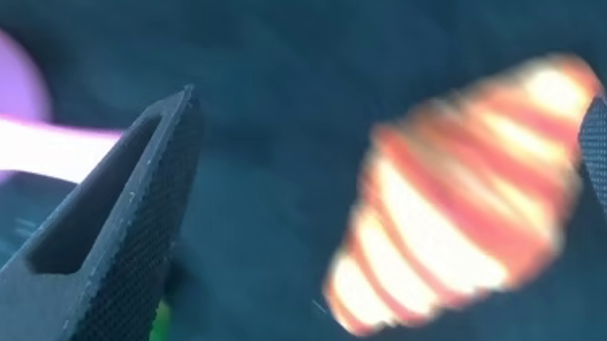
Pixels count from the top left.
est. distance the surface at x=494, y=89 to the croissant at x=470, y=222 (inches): 2.2
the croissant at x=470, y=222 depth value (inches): 7.5
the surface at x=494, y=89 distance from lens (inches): 8.1
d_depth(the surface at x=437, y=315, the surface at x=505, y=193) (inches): 2.8
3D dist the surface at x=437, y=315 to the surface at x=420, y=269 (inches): 2.5
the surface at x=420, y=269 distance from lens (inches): 8.2
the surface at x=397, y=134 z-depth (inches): 8.3
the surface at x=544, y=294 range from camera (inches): 9.5
